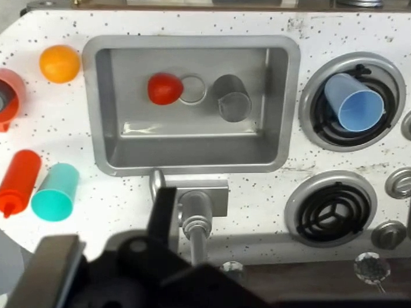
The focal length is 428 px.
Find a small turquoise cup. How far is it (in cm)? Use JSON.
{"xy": [56, 192], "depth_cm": 48.9}
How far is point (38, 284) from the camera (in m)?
0.097
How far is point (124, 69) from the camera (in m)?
0.561
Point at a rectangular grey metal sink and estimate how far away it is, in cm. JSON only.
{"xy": [194, 41], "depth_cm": 48.3}
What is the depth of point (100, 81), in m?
0.501
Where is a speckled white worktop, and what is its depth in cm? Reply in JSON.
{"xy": [112, 198], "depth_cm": 56.9}
